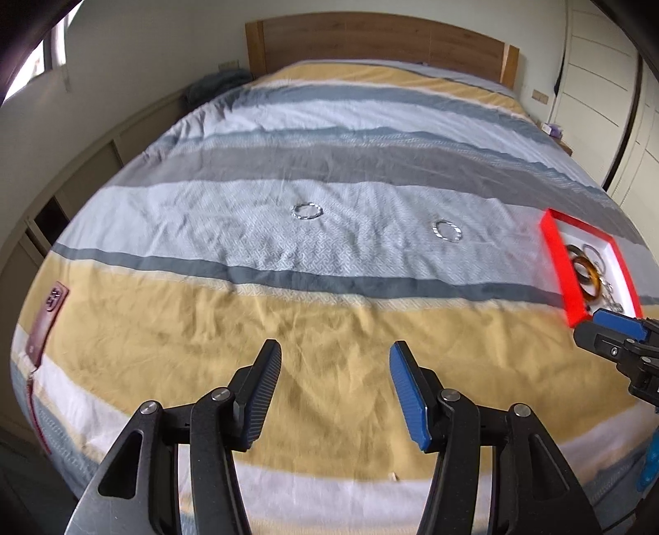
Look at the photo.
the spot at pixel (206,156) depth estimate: 454 millimetres
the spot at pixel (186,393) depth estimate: 184 millimetres
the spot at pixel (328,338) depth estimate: 220 millimetres
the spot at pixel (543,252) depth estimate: 285 millimetres
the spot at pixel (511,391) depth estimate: 175 millimetres
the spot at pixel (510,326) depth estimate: 216 millimetres
